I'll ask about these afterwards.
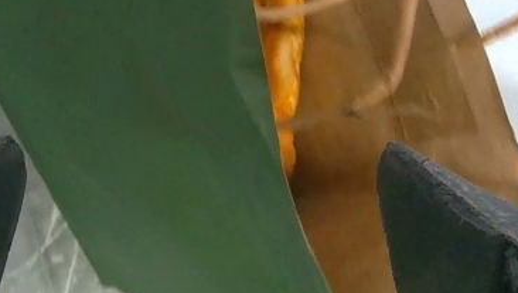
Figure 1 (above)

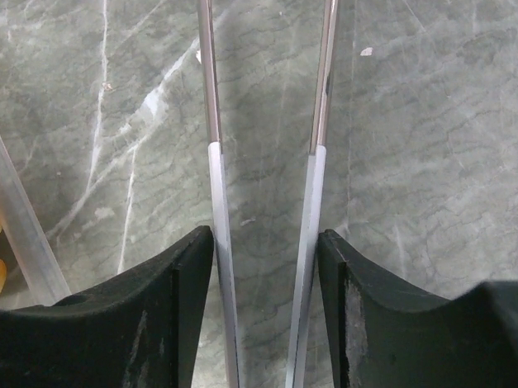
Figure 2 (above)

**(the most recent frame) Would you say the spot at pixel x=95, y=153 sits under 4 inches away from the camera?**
no

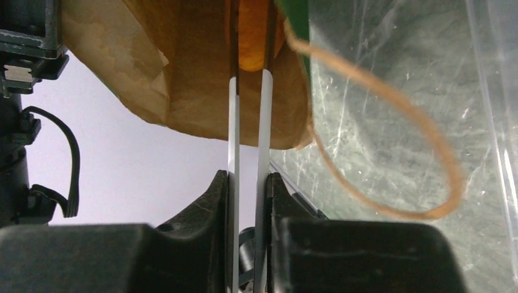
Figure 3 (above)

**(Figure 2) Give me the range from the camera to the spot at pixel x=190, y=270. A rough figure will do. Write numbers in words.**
five inches

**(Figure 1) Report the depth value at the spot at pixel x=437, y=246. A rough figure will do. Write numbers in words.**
four inches

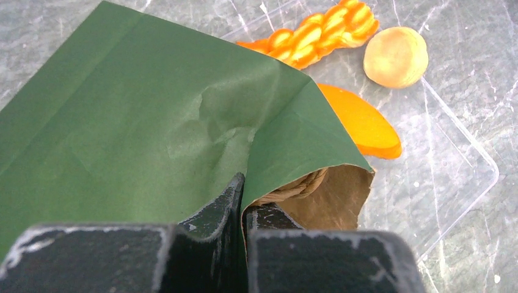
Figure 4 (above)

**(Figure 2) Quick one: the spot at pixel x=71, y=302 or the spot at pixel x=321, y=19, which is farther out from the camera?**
the spot at pixel x=321, y=19

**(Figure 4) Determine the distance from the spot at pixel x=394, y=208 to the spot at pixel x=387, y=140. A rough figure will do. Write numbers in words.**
four inches

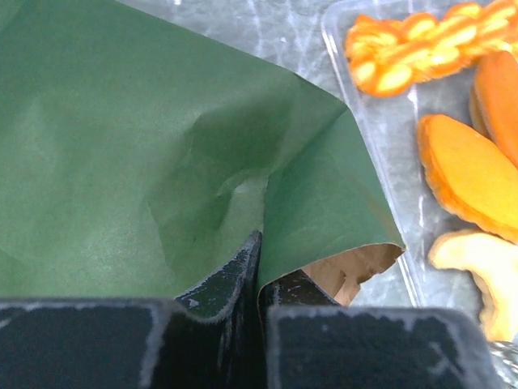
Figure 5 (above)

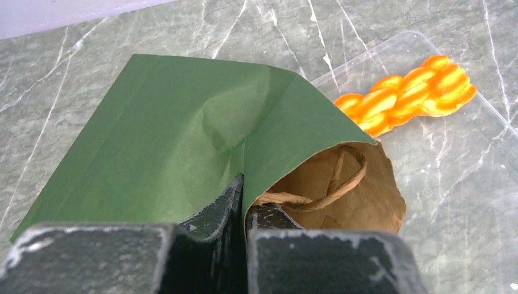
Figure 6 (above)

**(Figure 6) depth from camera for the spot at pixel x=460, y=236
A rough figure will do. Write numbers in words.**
twelve inches

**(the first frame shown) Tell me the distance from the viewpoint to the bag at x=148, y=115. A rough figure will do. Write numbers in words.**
ten inches

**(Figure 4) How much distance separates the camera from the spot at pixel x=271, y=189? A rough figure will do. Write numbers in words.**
four inches

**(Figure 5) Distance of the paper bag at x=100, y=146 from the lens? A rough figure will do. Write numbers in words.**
nine inches

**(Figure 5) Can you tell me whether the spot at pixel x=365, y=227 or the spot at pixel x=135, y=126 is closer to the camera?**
the spot at pixel x=365, y=227

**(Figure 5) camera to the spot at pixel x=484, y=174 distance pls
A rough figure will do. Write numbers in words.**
eleven inches

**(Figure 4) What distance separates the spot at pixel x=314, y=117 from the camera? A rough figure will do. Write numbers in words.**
five inches

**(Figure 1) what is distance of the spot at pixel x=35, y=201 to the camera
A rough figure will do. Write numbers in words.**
sixteen inches

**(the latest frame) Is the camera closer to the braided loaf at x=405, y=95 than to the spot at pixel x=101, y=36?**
yes

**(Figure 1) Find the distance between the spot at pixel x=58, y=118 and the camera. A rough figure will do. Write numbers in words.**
thirteen inches

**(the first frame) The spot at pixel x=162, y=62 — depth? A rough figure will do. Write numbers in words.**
nine inches

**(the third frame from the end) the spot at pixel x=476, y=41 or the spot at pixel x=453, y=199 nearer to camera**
the spot at pixel x=453, y=199

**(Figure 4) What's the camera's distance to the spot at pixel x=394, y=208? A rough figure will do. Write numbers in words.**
fourteen inches

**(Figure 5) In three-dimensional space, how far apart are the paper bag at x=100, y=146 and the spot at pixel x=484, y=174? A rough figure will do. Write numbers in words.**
twelve inches

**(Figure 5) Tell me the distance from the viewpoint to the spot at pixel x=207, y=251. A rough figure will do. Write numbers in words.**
nine inches

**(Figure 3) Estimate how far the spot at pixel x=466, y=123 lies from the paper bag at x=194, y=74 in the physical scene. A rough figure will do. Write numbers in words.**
seven inches

